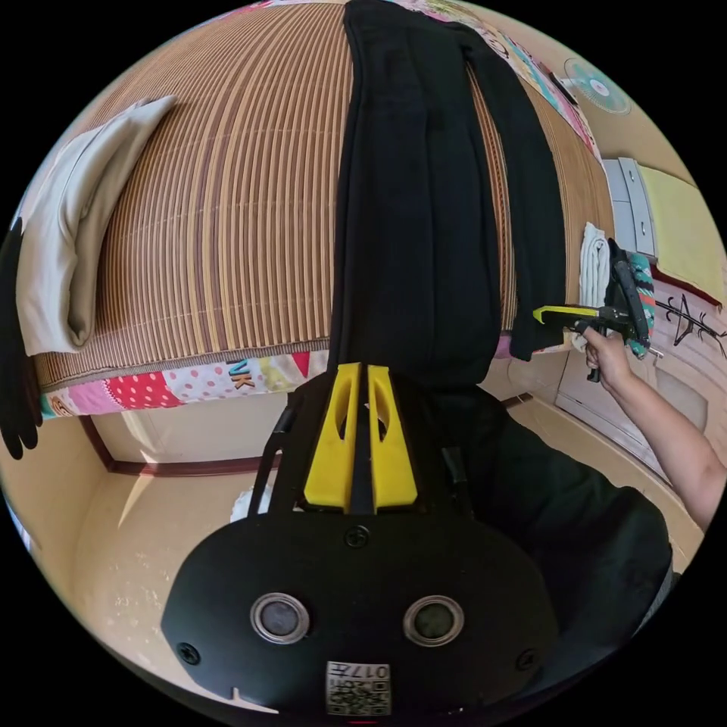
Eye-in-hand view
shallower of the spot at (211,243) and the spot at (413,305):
The spot at (211,243)
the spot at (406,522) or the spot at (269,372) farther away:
The spot at (269,372)
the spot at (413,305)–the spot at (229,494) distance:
111.2 cm
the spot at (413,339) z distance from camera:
24.1 cm
